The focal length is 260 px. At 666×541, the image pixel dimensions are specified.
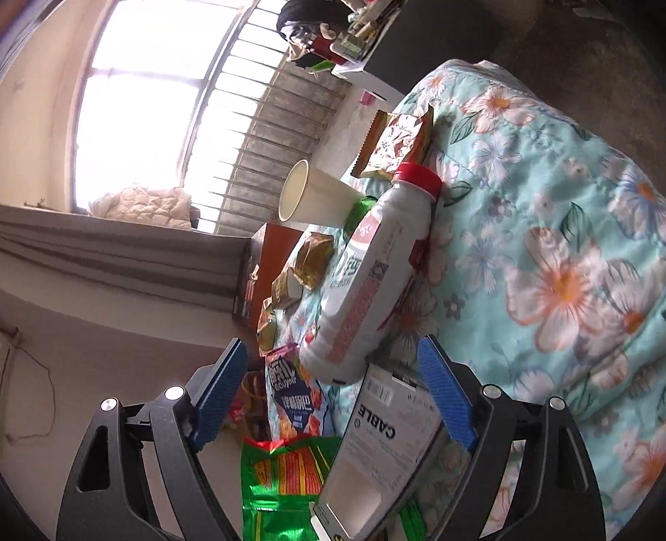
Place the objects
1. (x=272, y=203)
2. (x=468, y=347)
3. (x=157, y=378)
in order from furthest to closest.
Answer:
(x=272, y=203)
(x=157, y=378)
(x=468, y=347)

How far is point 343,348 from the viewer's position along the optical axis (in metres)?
0.197

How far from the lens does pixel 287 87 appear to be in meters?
1.593

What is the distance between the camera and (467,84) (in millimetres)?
170

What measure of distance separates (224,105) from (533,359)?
2.219 m

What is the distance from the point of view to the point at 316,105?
175.9 cm

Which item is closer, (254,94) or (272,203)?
(254,94)

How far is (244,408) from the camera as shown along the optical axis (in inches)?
47.01

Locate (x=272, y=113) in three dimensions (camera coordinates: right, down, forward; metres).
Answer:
(-0.465, -1.293, 1.729)

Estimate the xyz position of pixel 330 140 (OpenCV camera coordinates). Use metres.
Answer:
(-0.001, -1.020, 1.764)

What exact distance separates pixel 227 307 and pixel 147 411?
1485 mm

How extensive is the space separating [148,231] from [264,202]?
1.333 meters

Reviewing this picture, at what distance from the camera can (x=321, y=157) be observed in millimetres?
1857

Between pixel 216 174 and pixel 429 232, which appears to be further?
pixel 216 174

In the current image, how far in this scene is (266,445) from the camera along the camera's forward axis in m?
0.252

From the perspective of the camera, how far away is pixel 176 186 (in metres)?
1.839

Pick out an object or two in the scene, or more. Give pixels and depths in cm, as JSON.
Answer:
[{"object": "bottle", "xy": [375, 266], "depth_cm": 18.5}, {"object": "box", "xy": [387, 450], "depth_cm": 14.9}]

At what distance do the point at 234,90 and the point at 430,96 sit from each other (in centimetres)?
197.7
